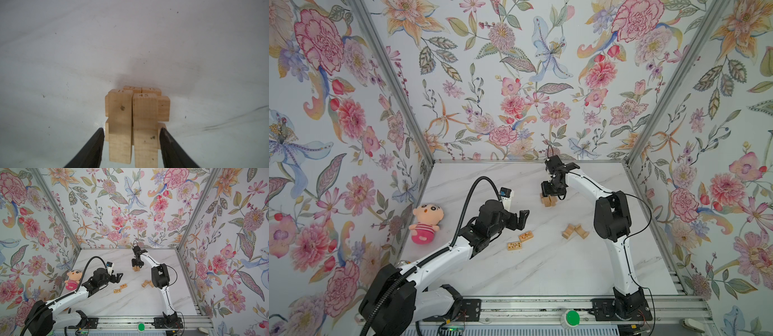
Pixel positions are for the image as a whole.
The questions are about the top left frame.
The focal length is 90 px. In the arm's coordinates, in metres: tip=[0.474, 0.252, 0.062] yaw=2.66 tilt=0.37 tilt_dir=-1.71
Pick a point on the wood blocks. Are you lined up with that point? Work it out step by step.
Wood blocks: at (145, 113)
Going straight down, the gripper lands at: (130, 131)
Error right in the image ≈ 0.016 m
Error up in the image ≈ 0.020 m
Image right, in the arm's axes = (cos(yaw), sin(yaw)) = (cos(2.66), sin(2.66)) = (-0.886, 0.463)
Image up, in the arm's axes = (-sin(yaw), cos(yaw)) = (-0.463, -0.886)
Move = error right × image right + error up × image up = 0.016 × (-0.886, 0.463) + 0.020 × (-0.463, -0.886) = (-0.023, -0.010) m
New position = tip + move = (0.474, 0.252) + (-0.023, -0.010) = (0.451, 0.242) m
Length of the move = √((-0.023)² + (-0.010)²) = 0.025 m
Lined up (within 0.02 m)? 0.025 ≥ 0.02, so no
